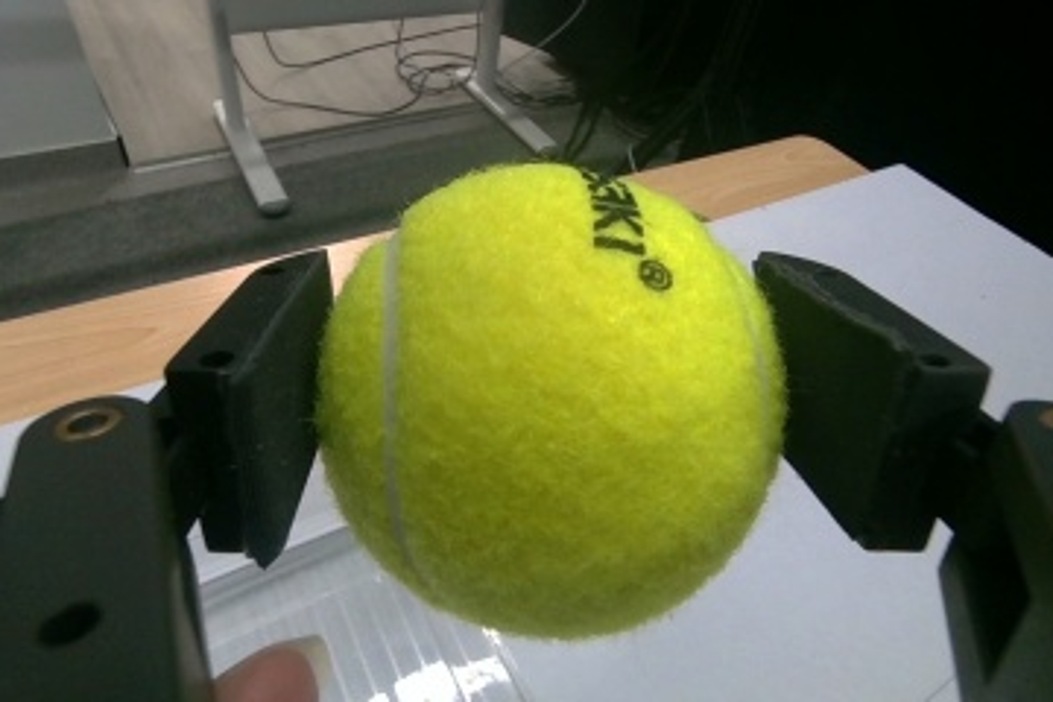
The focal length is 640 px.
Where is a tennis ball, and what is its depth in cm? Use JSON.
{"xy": [548, 416], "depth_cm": 7.5}
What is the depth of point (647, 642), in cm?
26.6
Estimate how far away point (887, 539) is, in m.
0.08
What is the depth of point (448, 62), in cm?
220.3
